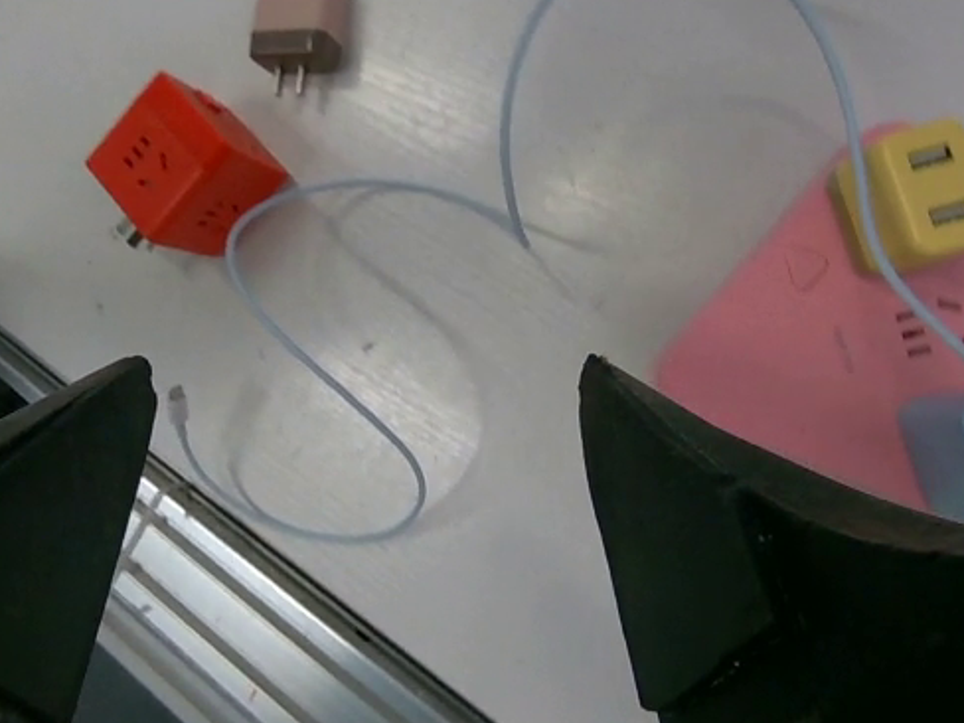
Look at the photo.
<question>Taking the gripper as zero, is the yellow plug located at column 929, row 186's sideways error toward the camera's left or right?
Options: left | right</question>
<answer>right</answer>
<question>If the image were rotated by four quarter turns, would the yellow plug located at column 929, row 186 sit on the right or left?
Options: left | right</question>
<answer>right</answer>
